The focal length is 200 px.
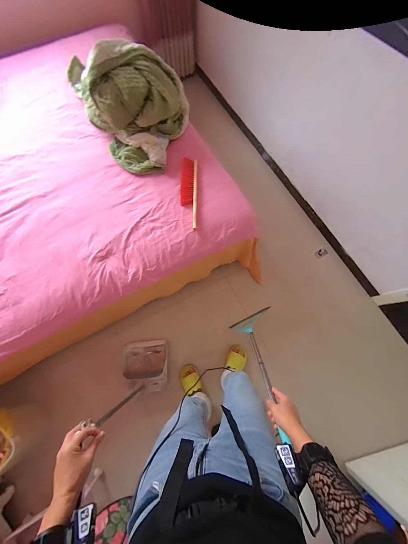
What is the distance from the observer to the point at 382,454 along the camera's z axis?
108.9cm

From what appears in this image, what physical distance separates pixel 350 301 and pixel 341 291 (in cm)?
8.3

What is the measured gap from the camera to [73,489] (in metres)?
0.39

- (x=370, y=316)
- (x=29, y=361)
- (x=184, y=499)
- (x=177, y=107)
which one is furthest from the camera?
(x=370, y=316)

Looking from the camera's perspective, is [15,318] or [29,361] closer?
[15,318]

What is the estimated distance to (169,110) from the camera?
1017 millimetres

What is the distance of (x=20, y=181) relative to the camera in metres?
1.08

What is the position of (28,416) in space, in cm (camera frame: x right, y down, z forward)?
(-106.6, 88.2, 123.9)

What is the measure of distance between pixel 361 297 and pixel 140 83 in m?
1.78

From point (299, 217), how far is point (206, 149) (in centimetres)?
94.5

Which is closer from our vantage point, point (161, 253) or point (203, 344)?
point (161, 253)

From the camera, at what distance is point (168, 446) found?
1.675ft

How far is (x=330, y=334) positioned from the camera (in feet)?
4.75

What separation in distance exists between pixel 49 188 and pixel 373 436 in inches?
88.06

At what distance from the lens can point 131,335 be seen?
4.705ft

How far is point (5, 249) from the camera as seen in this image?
96.9cm

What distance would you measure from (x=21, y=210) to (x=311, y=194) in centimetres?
181.5

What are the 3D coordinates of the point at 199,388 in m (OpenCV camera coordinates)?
(-0.028, 0.672, 1.172)

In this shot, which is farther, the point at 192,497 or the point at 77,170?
the point at 77,170

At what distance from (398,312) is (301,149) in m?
1.30

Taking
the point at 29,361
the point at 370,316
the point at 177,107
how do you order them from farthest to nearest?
the point at 370,316 → the point at 29,361 → the point at 177,107

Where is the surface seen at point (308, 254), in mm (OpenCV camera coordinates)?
(813, -134, 1582)

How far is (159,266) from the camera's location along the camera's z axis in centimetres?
96.3
